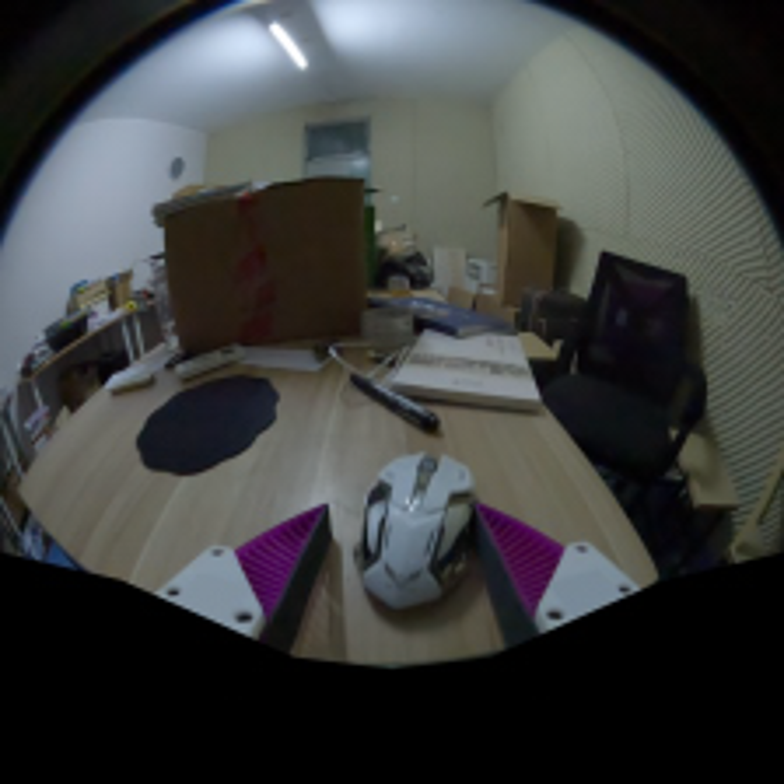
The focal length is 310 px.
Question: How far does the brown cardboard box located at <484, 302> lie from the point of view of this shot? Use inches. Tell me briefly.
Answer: Somewhere near 89.3 inches.

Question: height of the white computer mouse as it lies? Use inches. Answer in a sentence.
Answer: Its top is 1.7 inches up.

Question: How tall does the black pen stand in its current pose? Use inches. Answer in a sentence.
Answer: I'd say 0.6 inches.

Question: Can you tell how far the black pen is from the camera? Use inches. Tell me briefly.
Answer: Looks like 12.4 inches.

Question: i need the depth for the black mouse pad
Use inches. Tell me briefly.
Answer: Around 12.1 inches.

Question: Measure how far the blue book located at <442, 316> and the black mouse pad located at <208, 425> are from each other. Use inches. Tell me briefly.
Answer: ~17.9 inches

